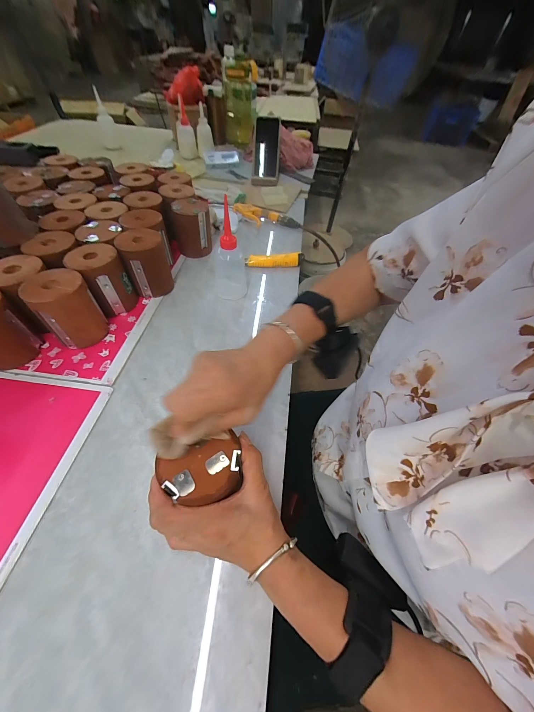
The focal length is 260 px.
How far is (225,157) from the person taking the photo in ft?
3.182

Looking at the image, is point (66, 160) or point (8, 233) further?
point (66, 160)

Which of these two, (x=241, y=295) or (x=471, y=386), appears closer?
(x=471, y=386)

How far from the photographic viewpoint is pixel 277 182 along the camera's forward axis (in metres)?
0.869

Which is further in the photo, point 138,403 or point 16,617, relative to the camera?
point 138,403

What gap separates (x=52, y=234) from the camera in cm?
45.2

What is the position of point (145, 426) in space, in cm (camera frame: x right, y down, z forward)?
(-16.8, 9.7, 35.8)

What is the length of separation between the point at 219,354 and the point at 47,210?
580 millimetres

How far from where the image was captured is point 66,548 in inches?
10.71

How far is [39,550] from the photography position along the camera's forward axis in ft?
0.882

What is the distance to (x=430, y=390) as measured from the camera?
0.621ft

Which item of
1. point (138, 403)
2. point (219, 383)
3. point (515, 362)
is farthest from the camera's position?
point (138, 403)

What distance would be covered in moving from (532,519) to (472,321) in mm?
115

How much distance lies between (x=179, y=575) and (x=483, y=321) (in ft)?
1.164

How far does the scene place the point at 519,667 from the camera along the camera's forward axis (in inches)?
5.32

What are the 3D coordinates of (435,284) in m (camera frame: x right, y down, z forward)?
(0.139, -0.059, 0.213)

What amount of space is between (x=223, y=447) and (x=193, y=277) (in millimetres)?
423

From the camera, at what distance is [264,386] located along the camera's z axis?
0.809 ft

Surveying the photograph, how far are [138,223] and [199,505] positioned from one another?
499mm

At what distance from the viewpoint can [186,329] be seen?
47.1 centimetres

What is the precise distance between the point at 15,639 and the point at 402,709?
0.321 m

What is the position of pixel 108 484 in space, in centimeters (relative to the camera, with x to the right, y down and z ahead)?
(-19.2, 15.5, 31.3)

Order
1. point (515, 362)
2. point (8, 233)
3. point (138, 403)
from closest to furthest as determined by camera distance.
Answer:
1. point (515, 362)
2. point (138, 403)
3. point (8, 233)
